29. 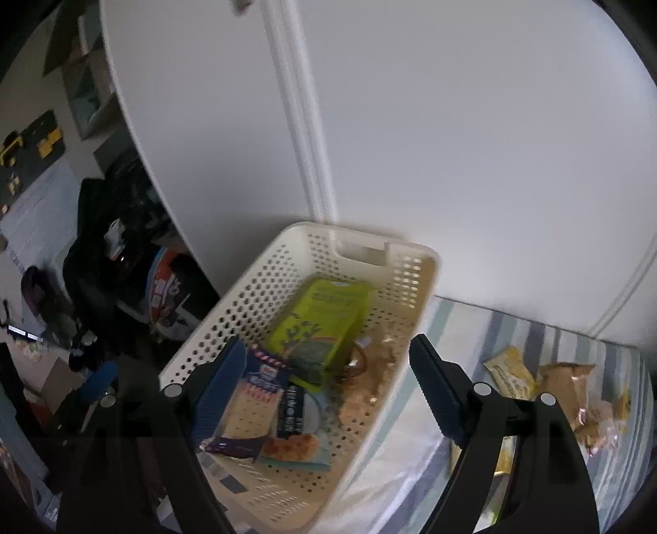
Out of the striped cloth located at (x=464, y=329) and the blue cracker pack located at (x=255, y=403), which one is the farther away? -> I think the striped cloth.
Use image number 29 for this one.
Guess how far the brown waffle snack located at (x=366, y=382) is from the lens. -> Around 20.2 cm.
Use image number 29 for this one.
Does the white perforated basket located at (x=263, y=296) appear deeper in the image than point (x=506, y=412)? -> yes
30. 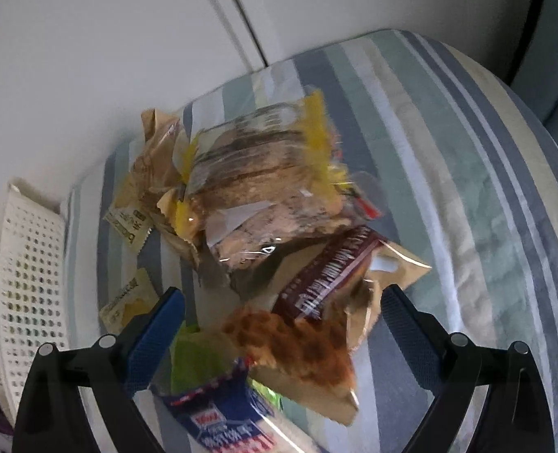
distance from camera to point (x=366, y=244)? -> 10.1 cm from the camera.
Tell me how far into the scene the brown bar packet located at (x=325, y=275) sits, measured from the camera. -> Depth: 9.8 cm.
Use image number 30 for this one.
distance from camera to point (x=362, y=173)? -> 14.5 cm or so.
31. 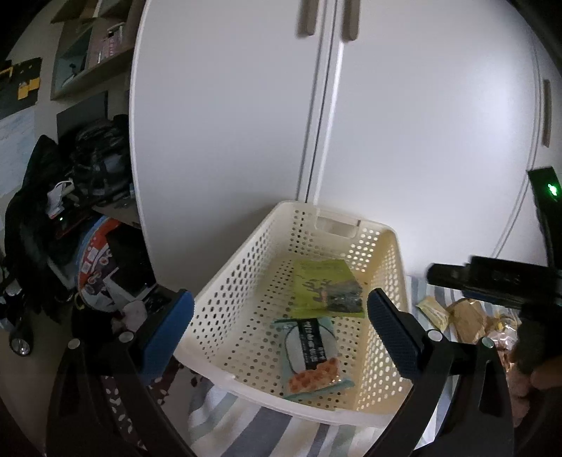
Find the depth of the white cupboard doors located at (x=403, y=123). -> 25.5 cm or so.
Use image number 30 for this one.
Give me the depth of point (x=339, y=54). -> Maybe 18.1 cm.
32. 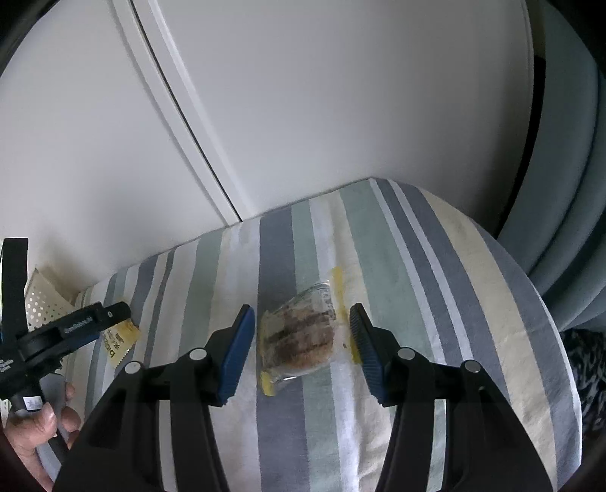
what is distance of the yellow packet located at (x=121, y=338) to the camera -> Looks like 16.4 cm.
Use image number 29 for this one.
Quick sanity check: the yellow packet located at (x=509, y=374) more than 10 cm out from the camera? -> yes
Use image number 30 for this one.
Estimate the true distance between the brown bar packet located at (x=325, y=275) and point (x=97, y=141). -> ~26.8 cm
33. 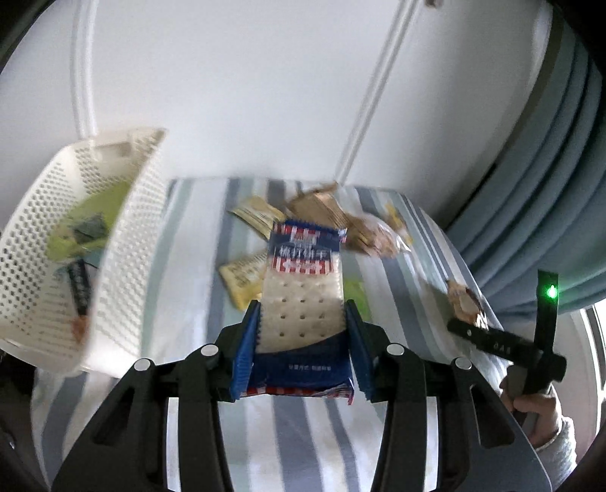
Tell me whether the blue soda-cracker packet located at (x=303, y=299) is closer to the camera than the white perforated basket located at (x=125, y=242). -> yes
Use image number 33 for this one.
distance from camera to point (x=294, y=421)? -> Maybe 16.2 cm.
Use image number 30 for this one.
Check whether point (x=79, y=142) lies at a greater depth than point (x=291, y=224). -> yes
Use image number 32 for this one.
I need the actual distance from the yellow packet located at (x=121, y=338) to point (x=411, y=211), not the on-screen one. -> Around 29.2 cm, point to point.
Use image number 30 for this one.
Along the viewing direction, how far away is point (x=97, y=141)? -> Roughly 21.0 cm.
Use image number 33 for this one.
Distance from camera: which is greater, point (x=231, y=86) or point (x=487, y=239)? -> Point (x=487, y=239) is further.
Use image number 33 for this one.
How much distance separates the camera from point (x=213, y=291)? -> I'd say 23.3 cm.
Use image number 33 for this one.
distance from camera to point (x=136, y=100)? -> Close to 21.3 cm.
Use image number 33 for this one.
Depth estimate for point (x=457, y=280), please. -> The camera is 34.0 cm from point (x=457, y=280).
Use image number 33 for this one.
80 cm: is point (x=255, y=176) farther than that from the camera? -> no
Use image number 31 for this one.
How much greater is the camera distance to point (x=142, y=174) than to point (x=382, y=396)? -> by 31.7 cm
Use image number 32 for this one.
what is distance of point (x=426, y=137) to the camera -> Approximately 19.7 cm.
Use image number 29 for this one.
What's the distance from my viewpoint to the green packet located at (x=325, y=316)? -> 28.0 cm.
